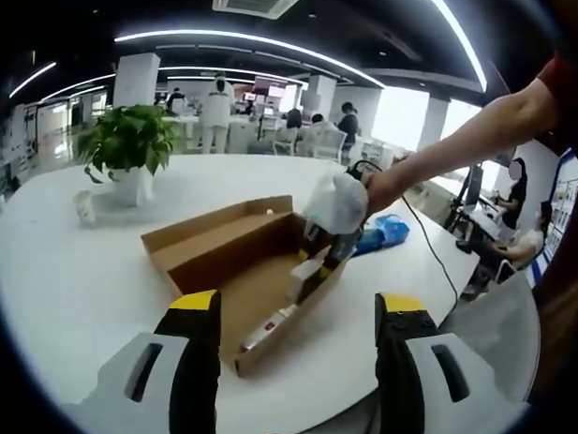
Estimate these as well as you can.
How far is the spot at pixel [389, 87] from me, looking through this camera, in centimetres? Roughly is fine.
445
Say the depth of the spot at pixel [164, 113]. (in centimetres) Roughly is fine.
45
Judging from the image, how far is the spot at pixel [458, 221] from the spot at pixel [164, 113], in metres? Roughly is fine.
2.18
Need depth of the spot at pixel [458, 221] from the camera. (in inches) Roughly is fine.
53
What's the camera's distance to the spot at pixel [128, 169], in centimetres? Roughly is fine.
39
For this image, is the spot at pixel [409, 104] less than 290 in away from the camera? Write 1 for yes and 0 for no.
1
